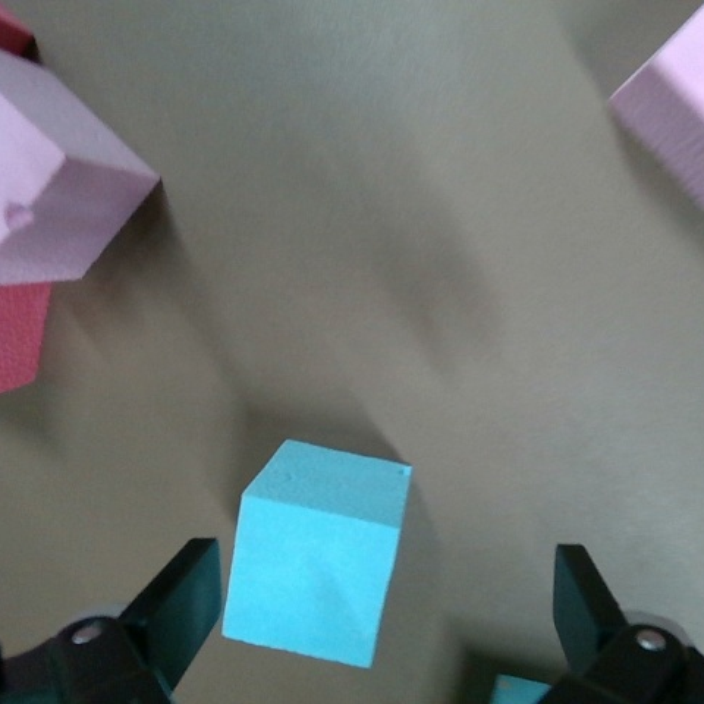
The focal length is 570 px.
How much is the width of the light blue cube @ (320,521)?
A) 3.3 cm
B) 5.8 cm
B) 5.8 cm
